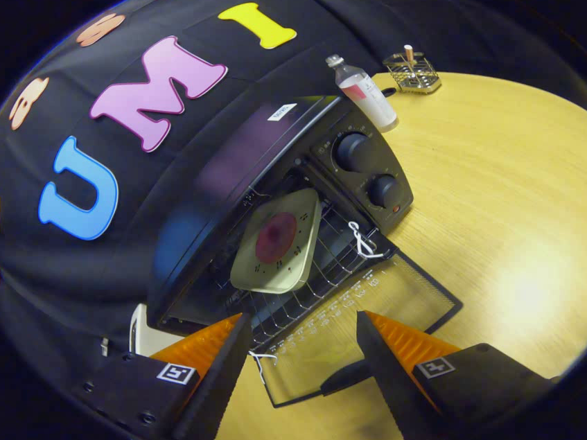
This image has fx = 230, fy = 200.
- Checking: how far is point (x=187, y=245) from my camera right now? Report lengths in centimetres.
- 19 cm
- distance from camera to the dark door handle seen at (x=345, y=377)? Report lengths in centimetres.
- 22 cm
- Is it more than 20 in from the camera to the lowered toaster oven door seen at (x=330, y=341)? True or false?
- false
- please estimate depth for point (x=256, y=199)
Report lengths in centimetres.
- 17 cm
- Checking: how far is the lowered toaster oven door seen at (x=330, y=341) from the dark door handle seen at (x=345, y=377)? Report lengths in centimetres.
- 6 cm
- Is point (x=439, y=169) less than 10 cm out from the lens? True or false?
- false
